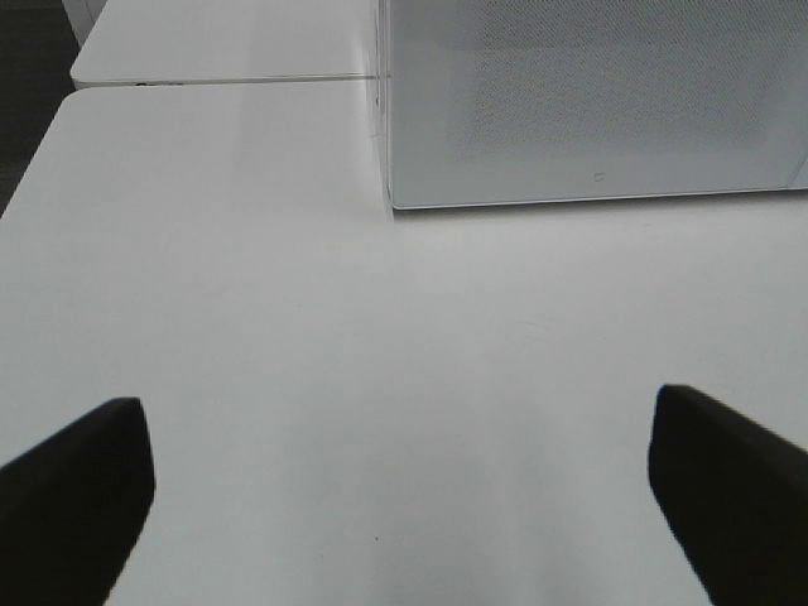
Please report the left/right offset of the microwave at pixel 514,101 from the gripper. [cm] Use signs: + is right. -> 8.7
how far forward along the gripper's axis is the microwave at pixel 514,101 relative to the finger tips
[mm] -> 363
